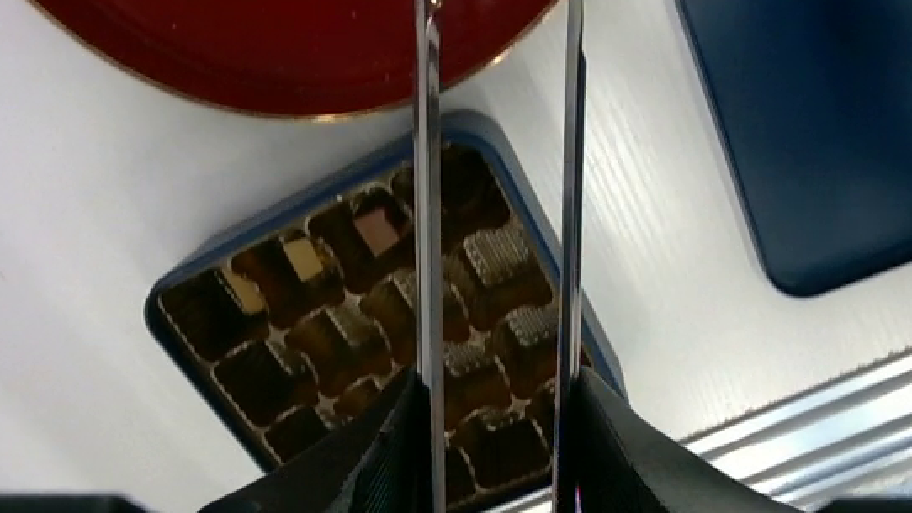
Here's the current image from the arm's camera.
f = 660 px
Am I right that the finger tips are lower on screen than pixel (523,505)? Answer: No.
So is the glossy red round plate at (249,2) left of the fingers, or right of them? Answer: Going by the photo, left.
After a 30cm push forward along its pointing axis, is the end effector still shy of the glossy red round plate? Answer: no
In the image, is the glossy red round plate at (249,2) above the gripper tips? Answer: Yes.
